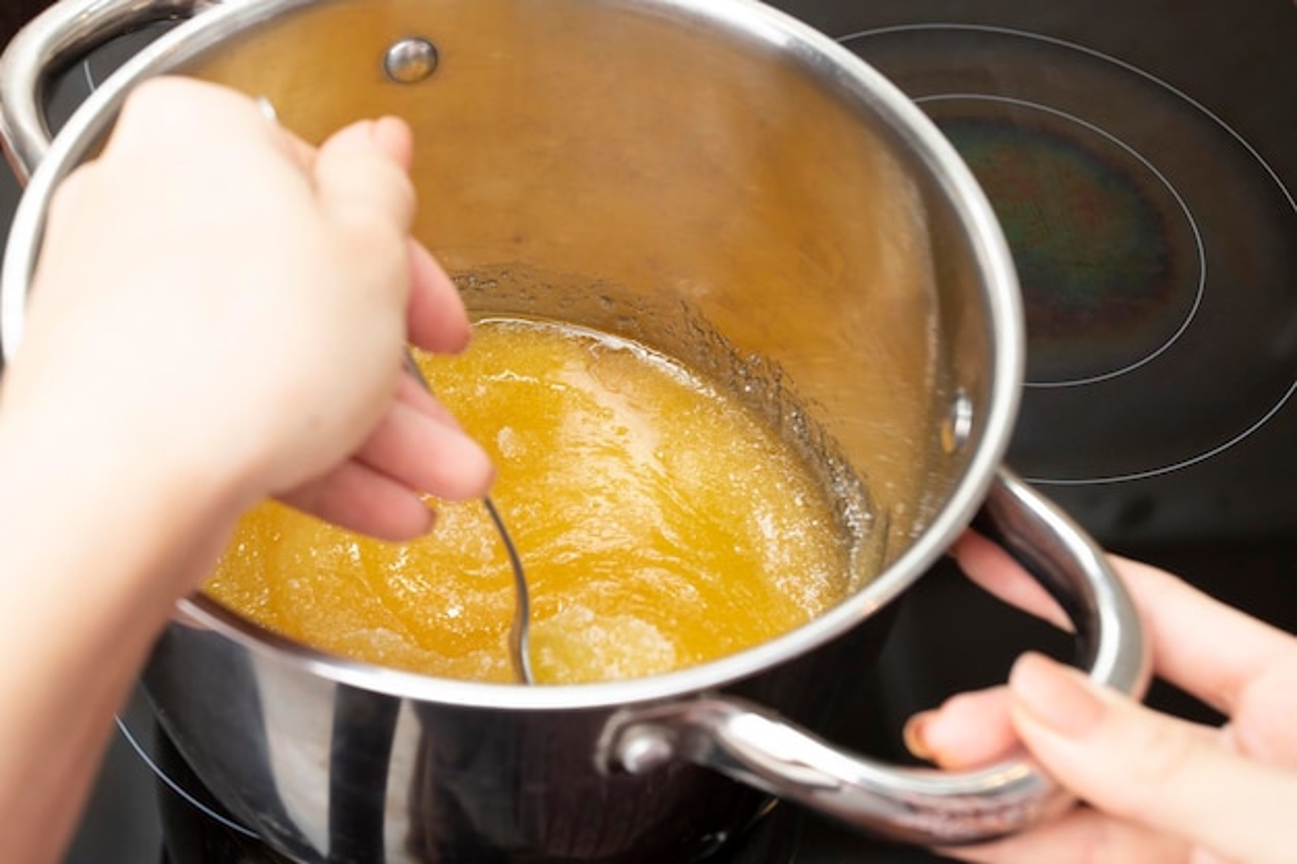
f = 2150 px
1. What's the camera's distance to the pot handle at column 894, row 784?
38.7 centimeters
